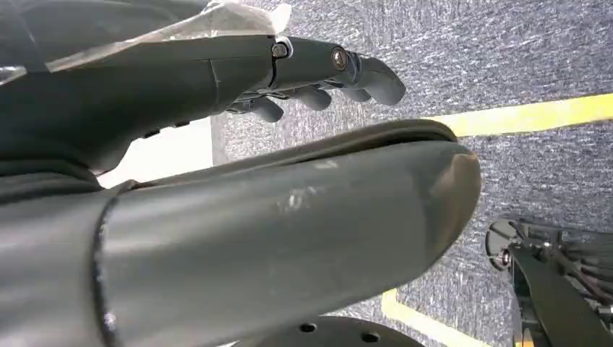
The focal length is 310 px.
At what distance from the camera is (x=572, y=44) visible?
0.499 metres

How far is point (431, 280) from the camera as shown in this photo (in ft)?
2.368

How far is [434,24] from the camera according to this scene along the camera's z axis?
696 millimetres

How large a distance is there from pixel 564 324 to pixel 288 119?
40.84 inches

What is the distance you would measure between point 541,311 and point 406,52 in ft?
2.089

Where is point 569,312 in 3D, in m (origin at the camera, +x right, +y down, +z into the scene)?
(0.239, 0.128, 0.285)

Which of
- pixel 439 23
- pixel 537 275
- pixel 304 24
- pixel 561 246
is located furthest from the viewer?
pixel 304 24

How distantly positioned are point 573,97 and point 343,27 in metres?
0.634

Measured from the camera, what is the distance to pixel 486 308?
24.65 inches

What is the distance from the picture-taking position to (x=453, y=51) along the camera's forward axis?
2.176ft

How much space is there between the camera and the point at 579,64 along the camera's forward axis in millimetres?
494

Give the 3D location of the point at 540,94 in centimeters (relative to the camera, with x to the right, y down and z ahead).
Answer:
(40.2, -14.2, 53.9)

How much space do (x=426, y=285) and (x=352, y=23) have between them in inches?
29.29

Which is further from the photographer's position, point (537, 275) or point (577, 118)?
point (577, 118)

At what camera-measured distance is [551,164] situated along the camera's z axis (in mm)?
530

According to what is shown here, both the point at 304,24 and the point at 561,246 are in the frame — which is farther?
the point at 304,24

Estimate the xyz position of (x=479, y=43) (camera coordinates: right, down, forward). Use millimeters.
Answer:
(338, -266, 618)

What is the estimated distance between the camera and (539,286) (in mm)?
334

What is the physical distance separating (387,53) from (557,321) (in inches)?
27.41

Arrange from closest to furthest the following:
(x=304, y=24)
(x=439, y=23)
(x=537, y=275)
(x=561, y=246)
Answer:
(x=537, y=275) → (x=561, y=246) → (x=439, y=23) → (x=304, y=24)

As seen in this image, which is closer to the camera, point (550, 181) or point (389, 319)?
point (550, 181)

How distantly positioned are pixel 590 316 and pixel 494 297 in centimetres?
37.7

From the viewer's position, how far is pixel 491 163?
610 millimetres
